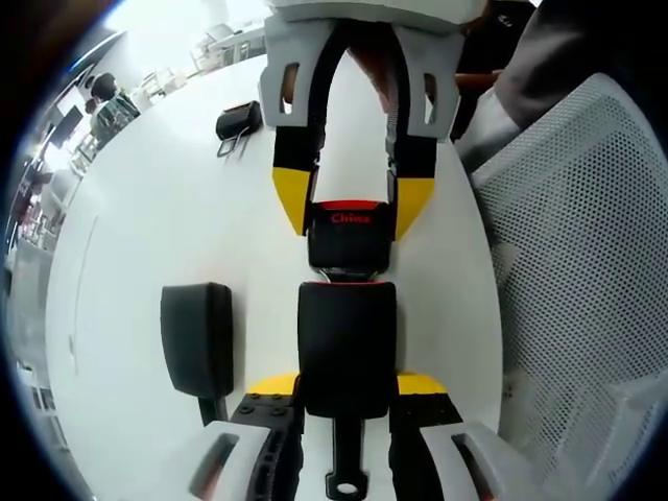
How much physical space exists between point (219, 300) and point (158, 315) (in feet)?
0.274

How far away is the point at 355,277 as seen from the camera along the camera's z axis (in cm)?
12.8

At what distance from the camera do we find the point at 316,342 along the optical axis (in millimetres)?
101

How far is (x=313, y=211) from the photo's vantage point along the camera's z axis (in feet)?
0.418

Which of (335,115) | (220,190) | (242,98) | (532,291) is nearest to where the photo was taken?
(532,291)

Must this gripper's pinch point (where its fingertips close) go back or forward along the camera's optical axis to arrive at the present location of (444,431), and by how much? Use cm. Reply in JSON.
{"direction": "back", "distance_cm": 6.7}

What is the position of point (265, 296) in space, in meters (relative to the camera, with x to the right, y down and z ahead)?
(-0.051, 0.021, 0.137)

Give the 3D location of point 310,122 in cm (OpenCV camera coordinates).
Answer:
(-1.6, -6.8, 8.9)

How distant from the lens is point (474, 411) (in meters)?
0.108

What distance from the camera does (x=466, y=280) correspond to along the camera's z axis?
5.34 inches

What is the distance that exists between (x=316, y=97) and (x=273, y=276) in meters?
0.110

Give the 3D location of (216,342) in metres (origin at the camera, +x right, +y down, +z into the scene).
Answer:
(-0.075, 0.046, 0.109)

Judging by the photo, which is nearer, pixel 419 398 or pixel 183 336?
pixel 419 398

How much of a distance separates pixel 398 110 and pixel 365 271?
8.9 cm

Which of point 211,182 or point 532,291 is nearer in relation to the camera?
point 532,291

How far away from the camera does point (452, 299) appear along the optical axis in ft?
0.434

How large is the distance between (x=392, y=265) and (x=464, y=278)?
2.07 inches

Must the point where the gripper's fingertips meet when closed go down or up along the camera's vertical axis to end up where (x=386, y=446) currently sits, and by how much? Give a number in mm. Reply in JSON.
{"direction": "down", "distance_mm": 58}

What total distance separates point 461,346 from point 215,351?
0.502 ft

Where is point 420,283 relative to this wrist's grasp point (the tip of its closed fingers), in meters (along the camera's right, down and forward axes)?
(0.046, -0.047, 0.021)

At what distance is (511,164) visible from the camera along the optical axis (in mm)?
128

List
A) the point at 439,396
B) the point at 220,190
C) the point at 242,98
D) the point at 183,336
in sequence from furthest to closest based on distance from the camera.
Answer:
the point at 242,98, the point at 220,190, the point at 183,336, the point at 439,396

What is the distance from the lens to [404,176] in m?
0.103

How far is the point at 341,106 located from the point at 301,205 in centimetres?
15.7

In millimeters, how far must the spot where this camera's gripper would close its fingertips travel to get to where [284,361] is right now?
41

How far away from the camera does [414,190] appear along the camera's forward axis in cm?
10.7

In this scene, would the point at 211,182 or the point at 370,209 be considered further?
the point at 211,182
